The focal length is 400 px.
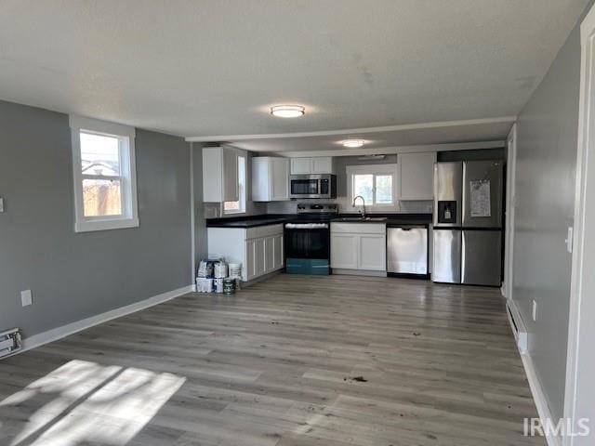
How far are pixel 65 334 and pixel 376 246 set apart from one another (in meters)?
4.54

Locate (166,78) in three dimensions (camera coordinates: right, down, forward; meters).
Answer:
(-0.90, -1.00, 2.80)

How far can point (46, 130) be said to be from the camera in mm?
3705

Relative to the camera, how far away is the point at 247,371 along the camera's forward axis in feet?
10.1

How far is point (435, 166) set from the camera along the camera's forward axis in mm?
5992

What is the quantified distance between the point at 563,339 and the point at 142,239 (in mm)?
4269

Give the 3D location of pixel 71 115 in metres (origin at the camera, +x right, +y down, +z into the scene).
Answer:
(-2.19, -1.04, 3.92)

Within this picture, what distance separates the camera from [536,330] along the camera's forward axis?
2775 millimetres

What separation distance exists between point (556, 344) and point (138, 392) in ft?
8.46

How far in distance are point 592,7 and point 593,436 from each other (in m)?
1.70

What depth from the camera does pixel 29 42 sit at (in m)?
2.14

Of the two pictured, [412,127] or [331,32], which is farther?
[412,127]

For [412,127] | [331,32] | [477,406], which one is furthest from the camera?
[412,127]

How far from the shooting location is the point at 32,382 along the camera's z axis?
288cm

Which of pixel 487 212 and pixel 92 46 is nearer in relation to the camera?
pixel 92 46

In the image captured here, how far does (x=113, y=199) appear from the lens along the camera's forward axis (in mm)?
4520

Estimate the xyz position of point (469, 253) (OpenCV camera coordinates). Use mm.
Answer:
(2495, 437, 5852)

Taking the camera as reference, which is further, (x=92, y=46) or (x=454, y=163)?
(x=454, y=163)

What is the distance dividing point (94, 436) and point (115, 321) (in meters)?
2.26

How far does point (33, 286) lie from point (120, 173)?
5.04ft

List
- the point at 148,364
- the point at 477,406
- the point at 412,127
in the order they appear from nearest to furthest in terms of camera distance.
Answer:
1. the point at 477,406
2. the point at 148,364
3. the point at 412,127

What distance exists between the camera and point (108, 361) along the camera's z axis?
3234 mm

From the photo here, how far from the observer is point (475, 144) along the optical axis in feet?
20.6
